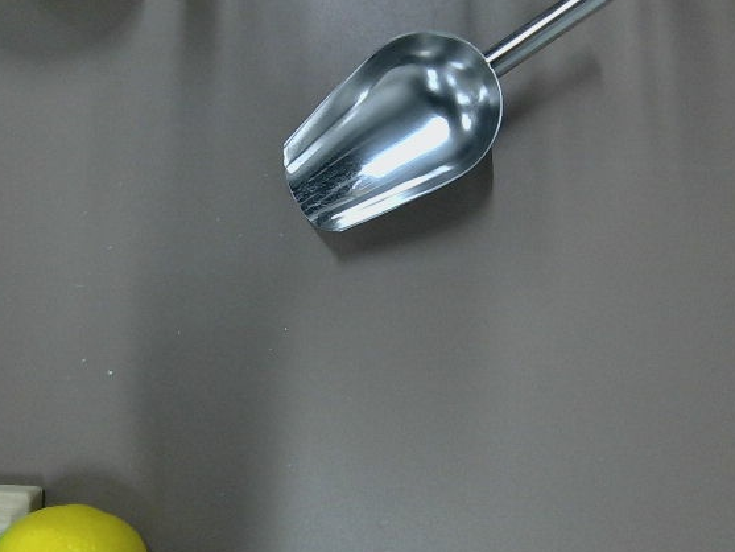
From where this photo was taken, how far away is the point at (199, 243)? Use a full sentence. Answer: The camera is separated from the point at (199, 243) by 0.408 m.
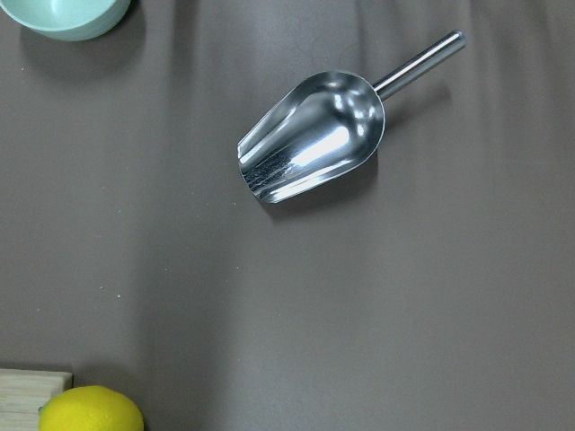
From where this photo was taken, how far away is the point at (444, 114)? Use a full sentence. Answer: The camera is separated from the point at (444, 114) by 0.421 m.
